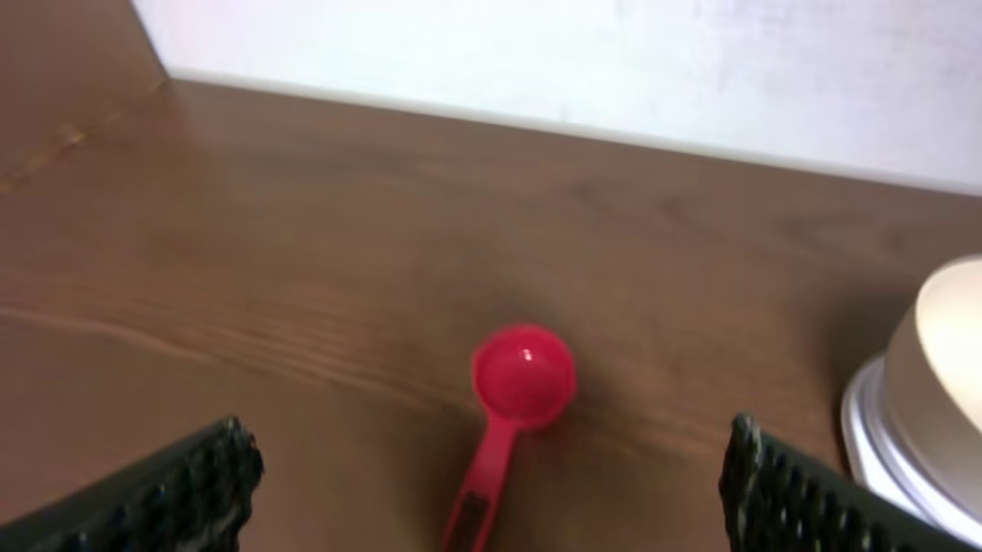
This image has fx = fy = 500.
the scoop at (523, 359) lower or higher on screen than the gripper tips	higher
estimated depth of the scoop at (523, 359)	333 millimeters
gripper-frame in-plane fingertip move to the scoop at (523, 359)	20 millimeters right / 124 millimeters down
